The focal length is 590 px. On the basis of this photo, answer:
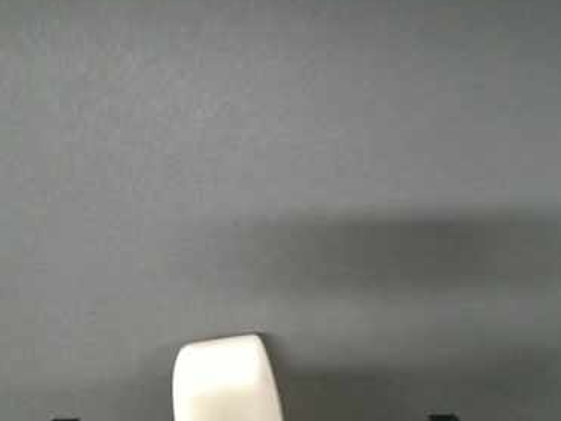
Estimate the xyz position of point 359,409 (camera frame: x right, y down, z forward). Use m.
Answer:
(0.033, 0.084, 0.243)

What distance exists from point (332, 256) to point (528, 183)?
8.3 cm

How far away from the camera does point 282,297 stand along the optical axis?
0.241 metres

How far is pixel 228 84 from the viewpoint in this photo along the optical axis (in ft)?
0.773

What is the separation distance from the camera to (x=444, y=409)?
24.1 cm

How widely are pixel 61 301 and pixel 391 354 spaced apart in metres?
0.139

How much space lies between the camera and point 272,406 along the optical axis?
8.71 inches

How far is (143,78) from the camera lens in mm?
237

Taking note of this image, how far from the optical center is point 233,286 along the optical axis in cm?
24.2

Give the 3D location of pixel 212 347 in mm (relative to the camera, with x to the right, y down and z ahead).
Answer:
(-27, 54, 233)

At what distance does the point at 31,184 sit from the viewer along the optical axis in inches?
9.56

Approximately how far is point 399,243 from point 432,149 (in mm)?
40

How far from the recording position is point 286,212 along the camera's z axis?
0.238 m

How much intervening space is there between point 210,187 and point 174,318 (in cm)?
5.7

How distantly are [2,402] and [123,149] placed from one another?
121 mm

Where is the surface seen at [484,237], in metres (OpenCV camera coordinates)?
(0.082, 0.011, 0.235)

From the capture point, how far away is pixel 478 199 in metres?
0.234

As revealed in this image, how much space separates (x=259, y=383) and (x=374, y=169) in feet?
0.311
